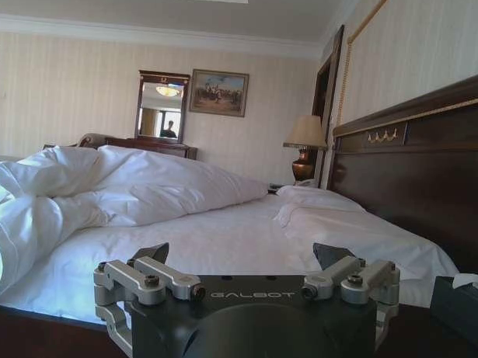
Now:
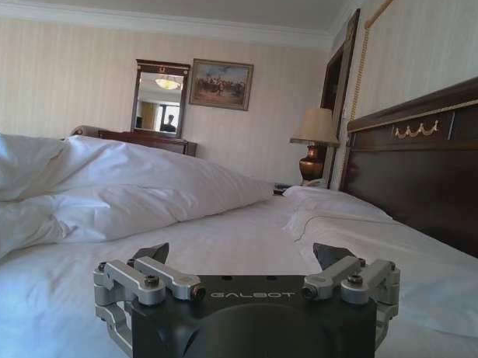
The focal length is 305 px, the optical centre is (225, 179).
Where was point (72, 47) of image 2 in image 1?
[78, 60]
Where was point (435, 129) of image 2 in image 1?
[395, 136]
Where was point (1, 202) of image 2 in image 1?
[62, 196]
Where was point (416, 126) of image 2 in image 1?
[383, 133]
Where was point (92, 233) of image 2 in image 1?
[126, 219]
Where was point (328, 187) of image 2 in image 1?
[318, 186]
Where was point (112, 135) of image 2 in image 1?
[118, 142]
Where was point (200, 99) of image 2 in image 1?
[200, 107]
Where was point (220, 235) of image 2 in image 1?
[222, 223]
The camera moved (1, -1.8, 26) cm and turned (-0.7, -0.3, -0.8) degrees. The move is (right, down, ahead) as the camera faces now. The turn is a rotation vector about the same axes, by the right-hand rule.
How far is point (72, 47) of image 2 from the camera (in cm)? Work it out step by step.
In image 1: (78, 60)
Lens distortion: small
Without the rotation = (78, 60) rotated by (0.7, 0.3, 0.8) degrees = (81, 54)
Parallax in x = 81 - 72 = 9 px, too small to triangulate
Estimated depth ≈ 419.8 cm
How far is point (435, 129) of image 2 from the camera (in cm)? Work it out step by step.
In image 1: (395, 136)
Lens distortion: small
Without the rotation = (395, 136) rotated by (0.7, 0.3, 0.8) degrees = (398, 134)
Parallax in x = 398 - 435 = -37 px
Pixels from centre = 398 - 225 = 173 px
Depth = (focal length × move right - pixels from centre × move ahead) / parallax = (305 × 1 - 173 × 26) / (-37) = (305 - 4498) / (-37) = -4193 / (-37) = 113.3 cm
